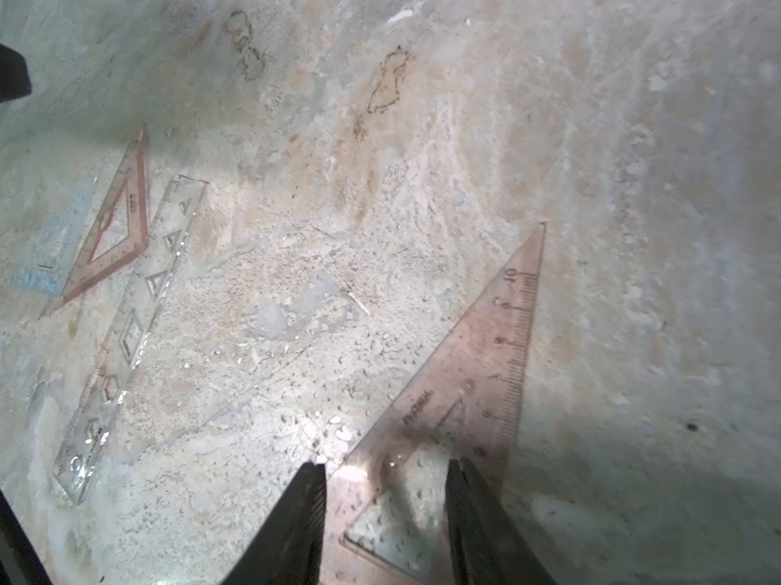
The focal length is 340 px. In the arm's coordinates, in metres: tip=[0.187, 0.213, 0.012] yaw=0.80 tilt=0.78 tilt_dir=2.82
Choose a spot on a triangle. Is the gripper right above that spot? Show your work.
Triangle: at (460, 401)
Going straight down, the gripper lands at: (397, 467)
Gap right in the image ≈ 0.020 m
Gap up in the image ≈ 0.020 m
Image right, in the arm's axes = (cos(yaw), sin(yaw)) = (cos(0.80), sin(0.80)) = (0.697, 0.717)
Image up, in the arm's axes = (-sin(yaw), cos(yaw)) = (-0.717, 0.697)
Move = gap right × image right + gap up × image up = 0.020 × (0.697, 0.717) + 0.020 × (-0.717, 0.697) = (0.000, 0.028) m
Target = tip + move = (0.187, 0.213) + (0.000, 0.028) = (0.187, 0.241) m
Length of the move = √(0.000² + 0.028²) = 0.028 m
Lined up (within 0.02 m)? 0.028 ≥ 0.02, so no
